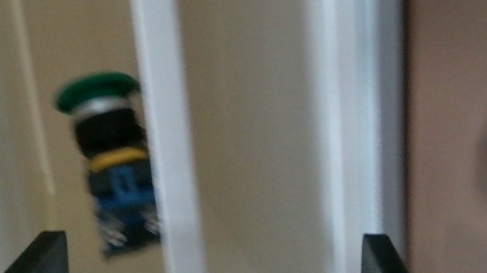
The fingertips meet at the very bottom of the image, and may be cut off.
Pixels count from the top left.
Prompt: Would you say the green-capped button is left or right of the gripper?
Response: Left for the green-capped button.

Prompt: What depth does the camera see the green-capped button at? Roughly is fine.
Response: Estimated at 9 inches.

